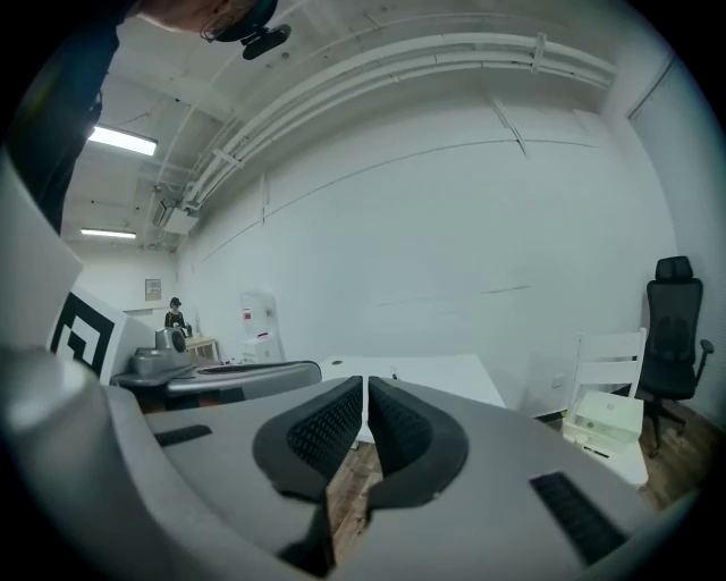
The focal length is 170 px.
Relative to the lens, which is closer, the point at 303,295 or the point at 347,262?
the point at 347,262

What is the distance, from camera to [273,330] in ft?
5.371

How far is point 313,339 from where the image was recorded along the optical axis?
1454 millimetres

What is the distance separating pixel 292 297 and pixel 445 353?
1363 millimetres

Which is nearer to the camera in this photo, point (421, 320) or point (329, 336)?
point (421, 320)

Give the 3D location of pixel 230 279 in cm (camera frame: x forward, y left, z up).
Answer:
(199.1, 181.2, 14.2)

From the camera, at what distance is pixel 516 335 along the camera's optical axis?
86.3 centimetres

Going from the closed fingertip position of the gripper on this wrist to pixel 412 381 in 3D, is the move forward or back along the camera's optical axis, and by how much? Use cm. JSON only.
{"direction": "forward", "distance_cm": 56.6}

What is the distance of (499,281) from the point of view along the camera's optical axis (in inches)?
35.91

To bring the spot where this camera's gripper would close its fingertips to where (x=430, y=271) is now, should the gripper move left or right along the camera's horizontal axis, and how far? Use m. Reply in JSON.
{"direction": "right", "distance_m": 0.442}

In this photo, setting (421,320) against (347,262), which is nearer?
(421,320)

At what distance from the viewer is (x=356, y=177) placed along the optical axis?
1258 mm

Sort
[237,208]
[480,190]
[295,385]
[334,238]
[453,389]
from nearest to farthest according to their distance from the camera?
[295,385], [453,389], [480,190], [334,238], [237,208]

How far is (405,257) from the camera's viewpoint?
3.743 ft

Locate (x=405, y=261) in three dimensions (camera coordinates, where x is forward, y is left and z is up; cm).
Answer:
(114.4, -28.2, 19.5)

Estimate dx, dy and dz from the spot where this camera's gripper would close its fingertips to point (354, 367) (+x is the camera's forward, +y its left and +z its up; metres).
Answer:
(0.808, 0.048, -0.379)

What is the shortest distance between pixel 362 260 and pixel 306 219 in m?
0.689

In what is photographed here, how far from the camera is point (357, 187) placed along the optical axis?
1258mm

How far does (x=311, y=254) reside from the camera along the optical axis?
144.2cm

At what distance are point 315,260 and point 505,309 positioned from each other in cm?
145.2

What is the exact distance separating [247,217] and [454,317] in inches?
96.91

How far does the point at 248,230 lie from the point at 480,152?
96.14 inches

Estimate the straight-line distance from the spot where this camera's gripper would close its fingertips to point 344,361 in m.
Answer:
0.987

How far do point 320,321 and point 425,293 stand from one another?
2.893 ft

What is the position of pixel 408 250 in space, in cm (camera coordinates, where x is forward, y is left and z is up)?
(113.1, -30.4, 27.2)

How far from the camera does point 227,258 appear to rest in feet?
6.678

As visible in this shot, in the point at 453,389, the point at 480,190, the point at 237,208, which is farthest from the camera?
the point at 237,208
